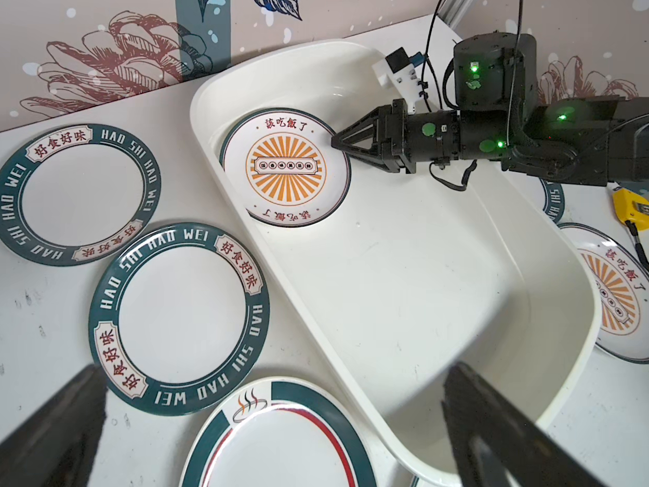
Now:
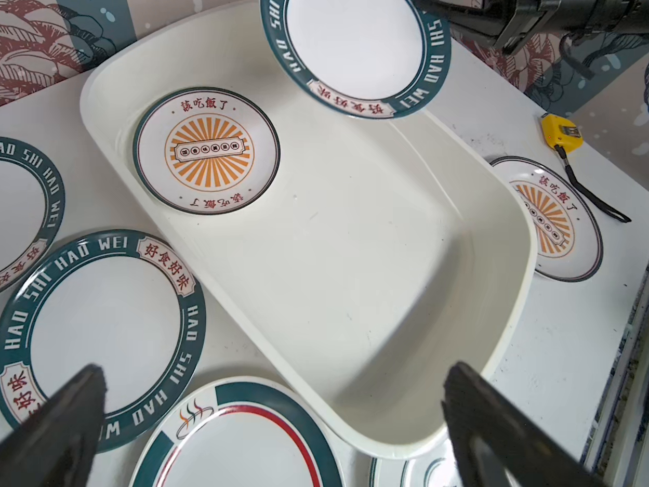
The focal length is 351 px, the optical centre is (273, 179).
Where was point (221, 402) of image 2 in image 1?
[274, 397]
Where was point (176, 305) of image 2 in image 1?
[243, 301]
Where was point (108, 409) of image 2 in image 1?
[177, 380]
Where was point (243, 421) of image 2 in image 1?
[292, 421]
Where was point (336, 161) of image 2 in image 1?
[399, 198]
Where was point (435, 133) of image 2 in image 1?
[503, 189]
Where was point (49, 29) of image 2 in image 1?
[165, 43]
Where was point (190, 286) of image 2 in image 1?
[258, 286]
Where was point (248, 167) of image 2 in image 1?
[319, 188]
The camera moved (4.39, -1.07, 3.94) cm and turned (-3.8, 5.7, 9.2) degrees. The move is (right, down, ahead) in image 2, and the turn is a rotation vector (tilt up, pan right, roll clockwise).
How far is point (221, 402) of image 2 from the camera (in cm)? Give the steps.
Match in image 1: (274, 397)
Lens distortion: small, but non-square pixels can throw off triangulation
Depth ≈ 31.6 cm
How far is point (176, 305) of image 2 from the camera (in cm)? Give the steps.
Match in image 1: (243, 301)
Lens distortion: small, but non-square pixels can throw off triangulation
Depth ≈ 35.3 cm
